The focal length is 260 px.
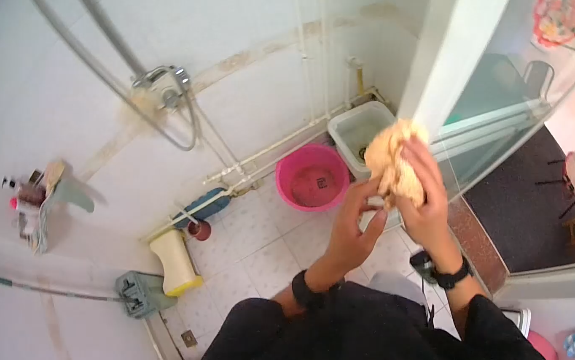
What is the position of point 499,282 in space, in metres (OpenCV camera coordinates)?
(1.395, 0.666, 1.194)

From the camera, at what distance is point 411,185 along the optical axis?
28.4cm

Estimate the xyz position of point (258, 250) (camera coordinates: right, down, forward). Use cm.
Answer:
(-18.8, 43.0, 155.1)

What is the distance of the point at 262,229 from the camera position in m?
1.591

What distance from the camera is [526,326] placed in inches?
26.28

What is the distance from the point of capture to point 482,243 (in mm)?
1264

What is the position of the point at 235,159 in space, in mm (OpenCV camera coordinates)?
(-267, -107, 1316)

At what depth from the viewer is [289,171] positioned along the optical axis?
1.686m

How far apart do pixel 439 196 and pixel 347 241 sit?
0.132 metres

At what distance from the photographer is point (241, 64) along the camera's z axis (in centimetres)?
88.3

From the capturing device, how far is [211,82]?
878 mm

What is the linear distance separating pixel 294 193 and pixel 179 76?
1.074m

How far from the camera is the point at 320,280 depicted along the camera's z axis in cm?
34.2

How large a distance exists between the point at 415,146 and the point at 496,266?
1604 mm

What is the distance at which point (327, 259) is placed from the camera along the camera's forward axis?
0.345 metres

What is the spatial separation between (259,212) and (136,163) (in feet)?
2.882
